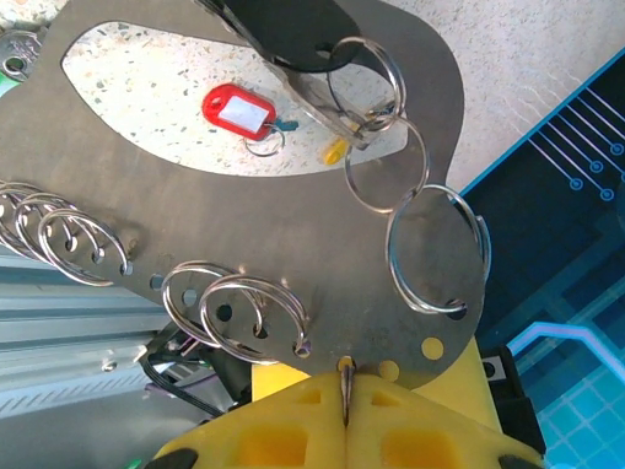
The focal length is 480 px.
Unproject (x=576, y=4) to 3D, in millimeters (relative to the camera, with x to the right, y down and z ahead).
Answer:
(233, -204, 402)

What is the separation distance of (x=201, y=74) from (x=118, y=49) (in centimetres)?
4.1

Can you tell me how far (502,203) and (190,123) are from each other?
0.584 metres

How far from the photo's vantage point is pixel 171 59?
0.648 ft

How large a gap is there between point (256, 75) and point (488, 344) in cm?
58.6

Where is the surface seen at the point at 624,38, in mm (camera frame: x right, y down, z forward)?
(395, -248, 572)

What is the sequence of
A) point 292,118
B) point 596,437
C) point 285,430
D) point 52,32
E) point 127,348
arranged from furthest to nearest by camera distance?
1. point 596,437
2. point 127,348
3. point 292,118
4. point 52,32
5. point 285,430

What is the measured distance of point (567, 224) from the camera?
2.188ft

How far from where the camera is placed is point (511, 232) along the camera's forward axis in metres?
0.695

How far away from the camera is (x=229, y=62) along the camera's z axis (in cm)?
21.7

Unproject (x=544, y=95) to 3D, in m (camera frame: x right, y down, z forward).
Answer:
(0.279, -0.168, 0.553)

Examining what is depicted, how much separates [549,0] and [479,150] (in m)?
0.216

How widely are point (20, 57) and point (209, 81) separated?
0.078 m

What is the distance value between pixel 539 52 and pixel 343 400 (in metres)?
0.459

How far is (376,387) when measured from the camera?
82 millimetres

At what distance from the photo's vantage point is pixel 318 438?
6.8 cm

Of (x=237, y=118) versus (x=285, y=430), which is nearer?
(x=285, y=430)

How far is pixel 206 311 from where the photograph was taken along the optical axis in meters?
0.112

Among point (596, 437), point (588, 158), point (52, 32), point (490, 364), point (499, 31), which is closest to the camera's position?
point (52, 32)

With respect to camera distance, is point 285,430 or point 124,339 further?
point 124,339

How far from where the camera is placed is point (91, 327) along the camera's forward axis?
331 millimetres

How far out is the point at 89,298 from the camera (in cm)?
30.4

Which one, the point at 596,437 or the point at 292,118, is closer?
the point at 292,118
